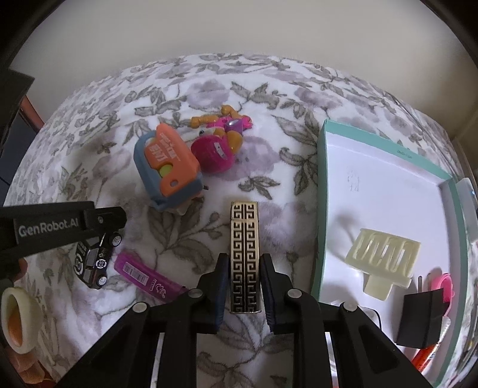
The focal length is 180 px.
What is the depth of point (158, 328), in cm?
6.2
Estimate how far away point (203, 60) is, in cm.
27.2
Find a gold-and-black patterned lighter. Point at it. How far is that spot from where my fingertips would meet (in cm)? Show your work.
Where the fingertips would meet: at (243, 261), depth ≈ 12.9 cm
Gold-and-black patterned lighter: at (244, 216), depth ≈ 13.1 cm
Forward = object depth - fingertip depth = 13.1 - 12.9 = 0.2 cm
Right of the fingertips ≈ 0.1 cm
Down from the fingertips ≈ -3.2 cm
Total distance = √(forward² + right² + down²) = √(0.2² + 0.1² + (-3.2)²) = 3.2 cm
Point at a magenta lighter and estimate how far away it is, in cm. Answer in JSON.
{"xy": [145, 278], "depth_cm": 12.0}
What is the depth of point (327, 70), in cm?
24.9
